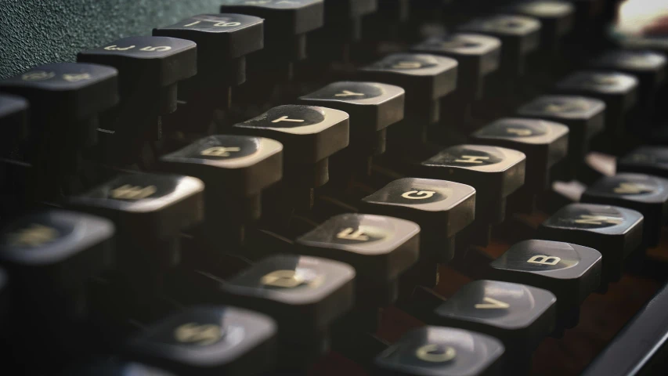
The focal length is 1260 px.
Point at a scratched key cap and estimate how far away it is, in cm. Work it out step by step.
Position in the image: (295, 300)
Edges: (232, 276), (339, 317)
Size in pixels = sqrt((339 - 232)^2 + (317 - 276)^2) = 115 px
Real size ≈ 1.3 cm
Depth = focal length * real size / size in pixels = 1260 * 1.3 / 115 = 14.2 cm
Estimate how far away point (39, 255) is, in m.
0.13
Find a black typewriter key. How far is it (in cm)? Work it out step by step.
Position in the image: (146, 221)
Edges: (145, 174), (146, 293)
Size in pixels = sqrt((146 - 145)^2 + (293 - 174)^2) = 119 px
Real size ≈ 1.4 cm
Depth = focal length * real size / size in pixels = 1260 * 1.4 / 119 = 14.8 cm
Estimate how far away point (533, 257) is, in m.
0.18
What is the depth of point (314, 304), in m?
0.14
